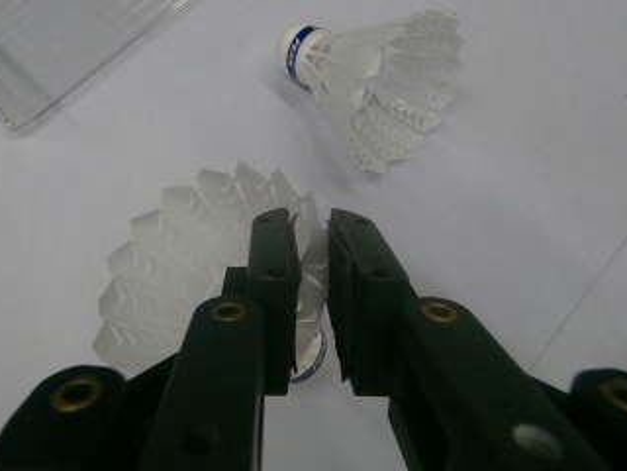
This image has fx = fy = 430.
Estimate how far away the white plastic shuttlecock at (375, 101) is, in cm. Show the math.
Physical size: about 5.8 cm
Edges: (367, 29), (384, 170)
Size in the image = sqrt((384 - 367)^2 + (170 - 29)^2) = 142 px
Distance from the camera = focal length * physical size / size in the image = 430 * 5.8 / 142 = 17.6 cm
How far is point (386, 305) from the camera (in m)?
0.077
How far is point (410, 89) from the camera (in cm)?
19.3
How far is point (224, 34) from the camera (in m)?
0.232
